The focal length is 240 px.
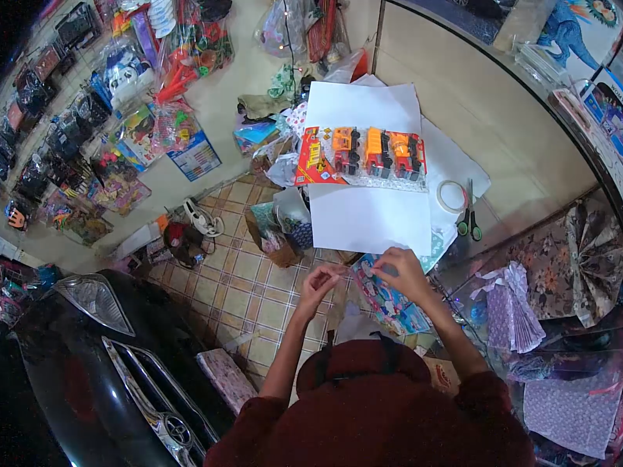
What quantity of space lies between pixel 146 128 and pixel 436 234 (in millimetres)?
1354

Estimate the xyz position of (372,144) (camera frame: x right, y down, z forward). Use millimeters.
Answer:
(139, -208, 517)

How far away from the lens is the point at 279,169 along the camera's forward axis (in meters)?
1.113

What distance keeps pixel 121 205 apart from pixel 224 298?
975mm

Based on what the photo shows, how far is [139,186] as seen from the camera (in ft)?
4.188

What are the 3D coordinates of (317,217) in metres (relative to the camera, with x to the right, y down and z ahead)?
(0.015, -0.043, 0.640)

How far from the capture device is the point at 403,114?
59.1 centimetres

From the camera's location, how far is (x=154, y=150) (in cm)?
102.6

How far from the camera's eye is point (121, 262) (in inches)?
57.00

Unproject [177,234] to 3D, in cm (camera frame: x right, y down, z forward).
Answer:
(-88.2, 0.6, 139.3)

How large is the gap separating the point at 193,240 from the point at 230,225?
0.292m

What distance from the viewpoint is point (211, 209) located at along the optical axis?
66.34 inches

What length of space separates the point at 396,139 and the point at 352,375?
53.6cm

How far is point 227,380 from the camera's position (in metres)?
0.910

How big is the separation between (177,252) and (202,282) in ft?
0.899

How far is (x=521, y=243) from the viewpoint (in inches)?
15.50

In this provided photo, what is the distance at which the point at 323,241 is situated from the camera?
2.058 feet

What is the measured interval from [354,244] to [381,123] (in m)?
0.342

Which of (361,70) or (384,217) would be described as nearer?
(384,217)
